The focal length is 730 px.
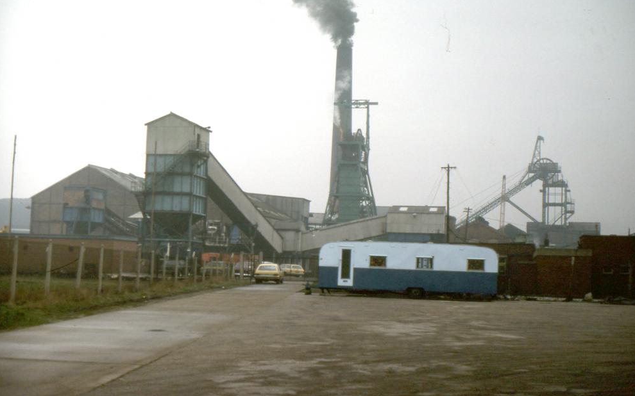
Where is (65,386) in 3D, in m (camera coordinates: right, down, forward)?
(-2.96, 2.21, 8.54)

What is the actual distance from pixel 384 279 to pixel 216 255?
33.3 m

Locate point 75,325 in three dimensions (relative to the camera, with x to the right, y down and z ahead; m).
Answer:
(-5.08, 2.68, 15.28)

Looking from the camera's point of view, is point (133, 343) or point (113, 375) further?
point (133, 343)

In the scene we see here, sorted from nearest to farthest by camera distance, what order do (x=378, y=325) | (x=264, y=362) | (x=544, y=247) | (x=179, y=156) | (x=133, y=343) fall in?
1. (x=264, y=362)
2. (x=133, y=343)
3. (x=378, y=325)
4. (x=544, y=247)
5. (x=179, y=156)

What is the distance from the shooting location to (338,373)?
9806 millimetres

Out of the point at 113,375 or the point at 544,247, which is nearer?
the point at 113,375

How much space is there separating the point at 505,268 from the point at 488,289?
11698 mm

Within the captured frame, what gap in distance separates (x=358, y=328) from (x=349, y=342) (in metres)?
3.19

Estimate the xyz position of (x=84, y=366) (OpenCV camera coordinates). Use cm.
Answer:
(-321, 232, 1001)

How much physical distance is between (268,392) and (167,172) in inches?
2100

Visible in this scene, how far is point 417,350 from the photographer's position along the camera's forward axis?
1265 cm

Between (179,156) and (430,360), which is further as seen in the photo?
(179,156)

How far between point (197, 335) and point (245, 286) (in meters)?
29.7

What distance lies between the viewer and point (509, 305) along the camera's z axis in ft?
103

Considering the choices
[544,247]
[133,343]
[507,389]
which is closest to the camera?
[507,389]

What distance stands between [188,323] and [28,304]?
3.97m

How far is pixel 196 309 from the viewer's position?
22258mm

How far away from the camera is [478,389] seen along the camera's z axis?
8.75 metres

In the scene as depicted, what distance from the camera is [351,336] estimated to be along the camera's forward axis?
49.1 feet

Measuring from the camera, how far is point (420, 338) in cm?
1489

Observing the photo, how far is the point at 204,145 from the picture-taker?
61.5 m

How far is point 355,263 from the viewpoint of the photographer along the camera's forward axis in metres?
36.0
